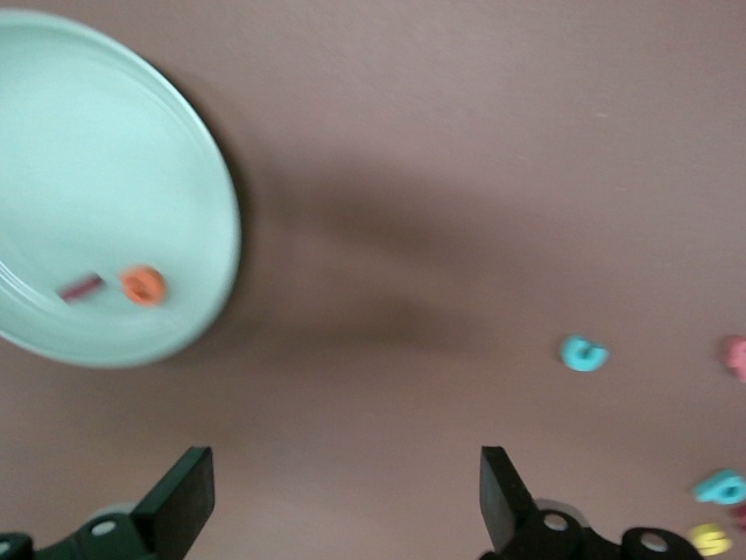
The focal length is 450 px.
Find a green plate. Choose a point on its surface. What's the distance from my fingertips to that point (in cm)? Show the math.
Where the fingertips would meet: at (348, 456), depth ≈ 16.4 cm
Green plate: at (106, 186), depth ≈ 27.1 cm
Forward = object depth - fingertip depth = 27.1 - 16.4 = 10.7 cm
Right of the fingertips ≈ -15.3 cm
Down from the fingertips ≈ -12.2 cm
Straight-line distance = √(forward² + right² + down²) = √(10.7² + (-15.3)² + (-12.2)²) = 22.3 cm
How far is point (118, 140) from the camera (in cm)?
26.1
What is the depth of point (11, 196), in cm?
27.4
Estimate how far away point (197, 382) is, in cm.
32.3
